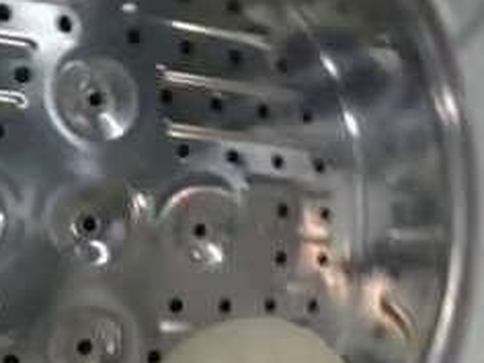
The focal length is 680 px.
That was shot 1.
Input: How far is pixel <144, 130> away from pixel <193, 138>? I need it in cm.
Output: about 2.3 centimeters
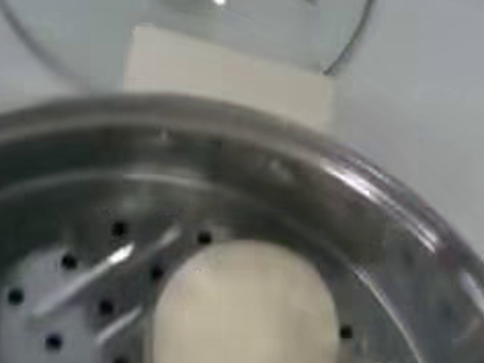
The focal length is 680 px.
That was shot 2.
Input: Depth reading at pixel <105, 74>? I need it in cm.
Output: about 45.4 centimeters
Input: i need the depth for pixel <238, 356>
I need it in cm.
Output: about 24.0 centimeters
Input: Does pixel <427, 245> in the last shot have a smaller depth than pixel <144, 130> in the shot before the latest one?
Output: yes
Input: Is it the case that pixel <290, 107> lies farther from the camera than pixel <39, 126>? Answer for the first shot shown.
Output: yes
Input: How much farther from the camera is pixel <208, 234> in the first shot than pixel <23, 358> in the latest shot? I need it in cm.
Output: 5.2 centimeters
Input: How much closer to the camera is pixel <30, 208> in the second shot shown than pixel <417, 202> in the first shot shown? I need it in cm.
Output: 4.6 centimeters
